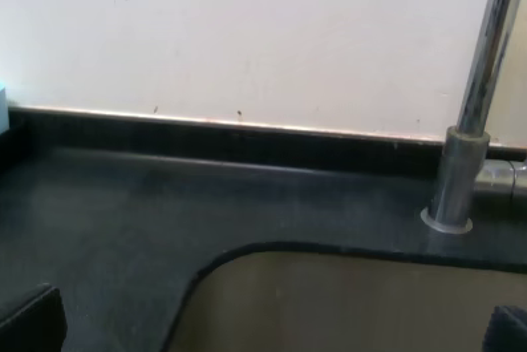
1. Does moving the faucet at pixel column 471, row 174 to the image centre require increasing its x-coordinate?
No.
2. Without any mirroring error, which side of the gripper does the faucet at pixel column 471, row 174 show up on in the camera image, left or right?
Right.
